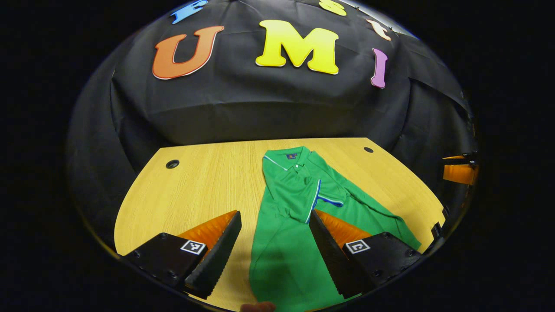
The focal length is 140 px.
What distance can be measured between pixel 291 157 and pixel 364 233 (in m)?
0.378

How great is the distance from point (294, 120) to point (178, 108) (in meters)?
0.460

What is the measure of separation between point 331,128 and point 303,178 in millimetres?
383

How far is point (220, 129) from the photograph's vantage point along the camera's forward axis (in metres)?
0.491

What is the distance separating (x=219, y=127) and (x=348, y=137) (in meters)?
0.618

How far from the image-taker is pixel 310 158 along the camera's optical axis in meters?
0.444

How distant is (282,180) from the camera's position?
12.99 inches

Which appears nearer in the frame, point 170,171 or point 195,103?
point 170,171

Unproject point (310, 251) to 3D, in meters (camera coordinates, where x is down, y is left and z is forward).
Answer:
(0.173, -0.055, 0.176)

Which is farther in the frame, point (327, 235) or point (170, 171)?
point (170, 171)

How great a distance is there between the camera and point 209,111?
0.436 m

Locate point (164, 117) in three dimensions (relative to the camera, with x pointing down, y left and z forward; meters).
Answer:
(-0.185, 0.443, 0.386)

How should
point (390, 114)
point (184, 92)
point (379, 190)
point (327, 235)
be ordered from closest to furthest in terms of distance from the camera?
1. point (327, 235)
2. point (379, 190)
3. point (184, 92)
4. point (390, 114)

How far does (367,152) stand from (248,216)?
0.536 meters

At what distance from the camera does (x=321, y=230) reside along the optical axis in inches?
4.03

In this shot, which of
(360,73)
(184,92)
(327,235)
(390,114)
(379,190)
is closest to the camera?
(327,235)

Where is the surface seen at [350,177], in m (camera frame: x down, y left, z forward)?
(0.059, -0.214, 0.363)

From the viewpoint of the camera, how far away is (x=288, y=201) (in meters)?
0.270

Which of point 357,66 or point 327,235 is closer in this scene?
point 327,235

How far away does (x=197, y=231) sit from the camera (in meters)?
0.087

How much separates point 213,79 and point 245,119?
0.214 metres

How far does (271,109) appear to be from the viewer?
485 millimetres

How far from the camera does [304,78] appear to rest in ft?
1.401
